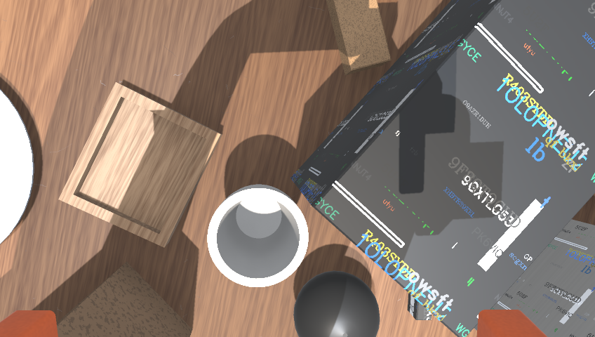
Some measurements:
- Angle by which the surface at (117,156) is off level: 0°
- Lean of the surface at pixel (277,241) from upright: 9°
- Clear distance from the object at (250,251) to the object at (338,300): 28 millimetres
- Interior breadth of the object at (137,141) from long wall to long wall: 60 millimetres
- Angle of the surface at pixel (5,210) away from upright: 70°
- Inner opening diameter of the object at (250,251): 44 millimetres
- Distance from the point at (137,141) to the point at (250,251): 105 millimetres
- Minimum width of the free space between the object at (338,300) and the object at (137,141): 94 millimetres
